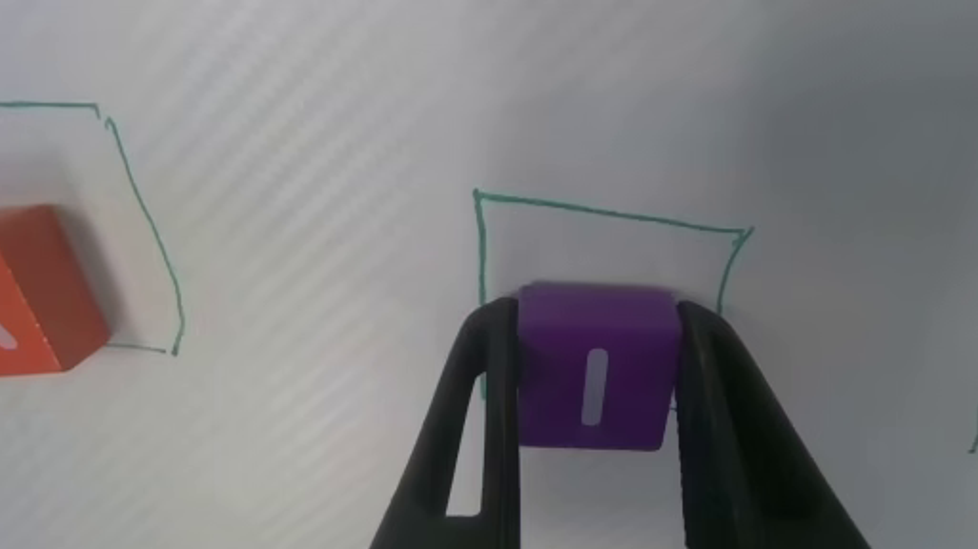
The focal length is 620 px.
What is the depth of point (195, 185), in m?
0.115
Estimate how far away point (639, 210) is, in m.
0.118
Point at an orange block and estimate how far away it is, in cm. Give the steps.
Pixel: (21, 321)
Endpoints: (12, 208), (25, 373)
Size in the image = √((25 − 12)² + (373 − 208)²) = 166 px
Actual size ≈ 3.1 cm
Depth = focal length × actual size / size in the image = 620 × 3.1 / 166 = 11.6 cm
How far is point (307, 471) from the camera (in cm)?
14.7
